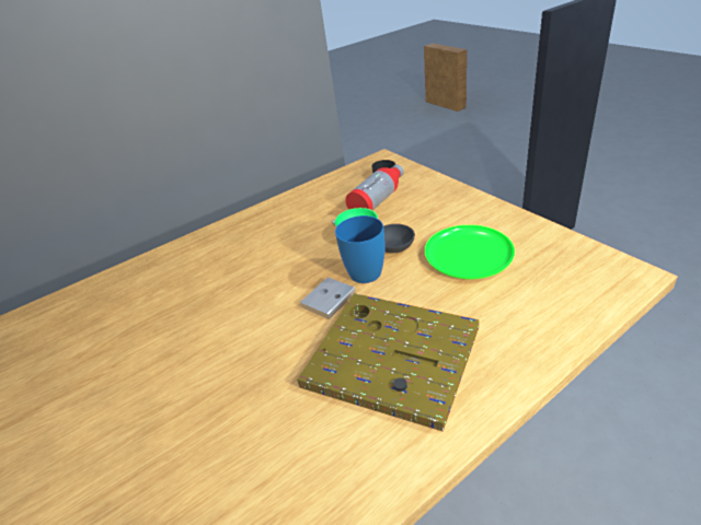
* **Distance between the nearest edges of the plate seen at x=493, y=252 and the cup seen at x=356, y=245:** 0.079 meters
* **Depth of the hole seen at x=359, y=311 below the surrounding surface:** 0.018 meters
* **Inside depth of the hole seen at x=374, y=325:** 0.007 meters
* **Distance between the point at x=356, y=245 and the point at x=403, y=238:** 0.179 meters
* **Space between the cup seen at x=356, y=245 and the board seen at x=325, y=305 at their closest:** 0.019 meters
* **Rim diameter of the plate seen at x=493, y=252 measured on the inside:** 0.157 meters
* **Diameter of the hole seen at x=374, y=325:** 0.024 meters
